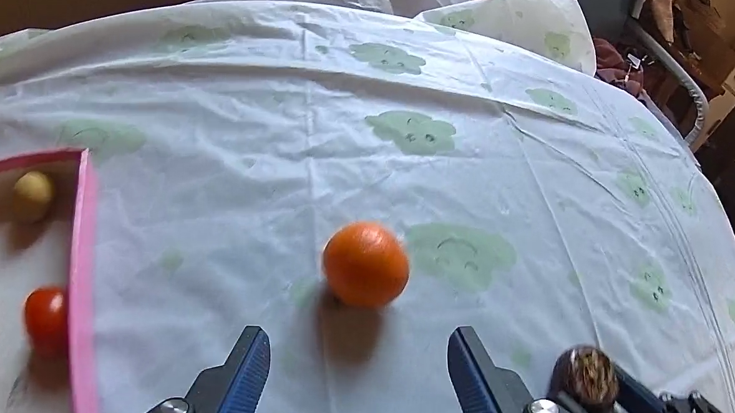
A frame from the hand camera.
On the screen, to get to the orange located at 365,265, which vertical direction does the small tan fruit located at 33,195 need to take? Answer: down
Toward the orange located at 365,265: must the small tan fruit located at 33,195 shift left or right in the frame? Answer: right
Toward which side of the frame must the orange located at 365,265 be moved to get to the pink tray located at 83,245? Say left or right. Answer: left
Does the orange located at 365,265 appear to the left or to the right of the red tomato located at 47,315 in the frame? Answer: right
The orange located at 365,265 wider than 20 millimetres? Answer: yes
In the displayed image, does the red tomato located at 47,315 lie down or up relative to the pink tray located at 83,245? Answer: down
